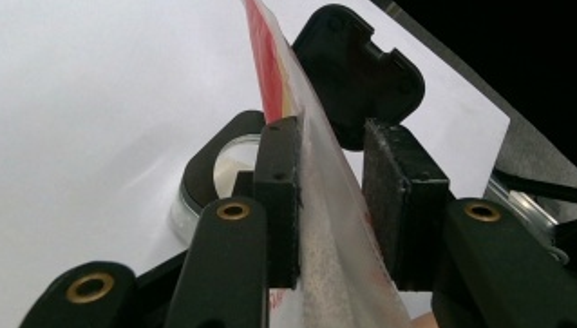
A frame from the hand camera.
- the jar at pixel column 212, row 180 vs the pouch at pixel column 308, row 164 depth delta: 5 inches
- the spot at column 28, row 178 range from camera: 10 inches
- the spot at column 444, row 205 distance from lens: 3 inches
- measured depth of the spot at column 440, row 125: 16 inches
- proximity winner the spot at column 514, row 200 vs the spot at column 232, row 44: the spot at column 232, row 44
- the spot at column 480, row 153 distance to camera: 17 inches
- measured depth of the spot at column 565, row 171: 57 inches
